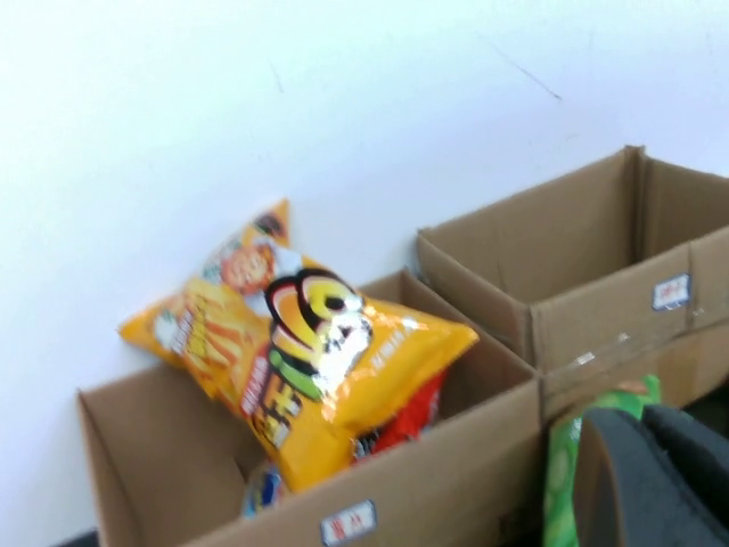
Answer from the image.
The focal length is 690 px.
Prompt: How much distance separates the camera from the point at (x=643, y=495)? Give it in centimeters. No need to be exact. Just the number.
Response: 8

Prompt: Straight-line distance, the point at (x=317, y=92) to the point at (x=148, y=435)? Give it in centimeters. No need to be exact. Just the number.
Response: 32

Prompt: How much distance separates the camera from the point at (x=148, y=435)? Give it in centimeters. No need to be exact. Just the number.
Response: 59

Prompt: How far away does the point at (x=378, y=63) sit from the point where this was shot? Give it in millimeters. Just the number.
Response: 579

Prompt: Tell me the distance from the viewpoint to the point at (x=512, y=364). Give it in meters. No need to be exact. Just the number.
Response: 0.51

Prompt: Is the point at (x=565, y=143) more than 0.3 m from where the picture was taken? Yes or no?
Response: Yes

